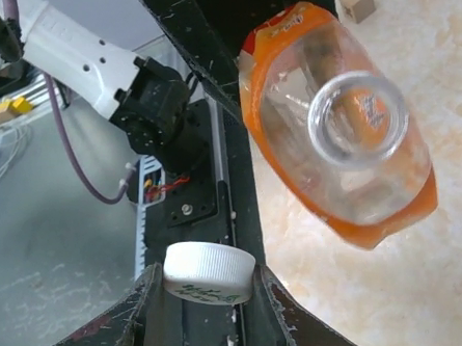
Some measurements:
**Question:** After applying np.flipud to the image, which would appear lower, the white cap at (209, 267) or the orange bottle at (328, 121)?
**Answer:** The orange bottle.

**Question:** Suppose a robot labels objects in order along a horizontal pass, and the orange bottle at (328, 121) gets a later label than the white cap at (209, 267). Did it start at the right or left?
**Answer:** Left.

**Question:** If I poke the left side of the orange bottle at (328, 121), as seen in the image, does it move closer to the white cap at (209, 267)?
**Answer:** No.

**Question:** Would placing the orange bottle at (328, 121) require less free space than placing the white cap at (209, 267)?
**Answer:** No.

**Question:** In a smallest-to-largest lineup, would putting the white cap at (209, 267) after the orange bottle at (328, 121) be a mistake?
**Answer:** Yes.

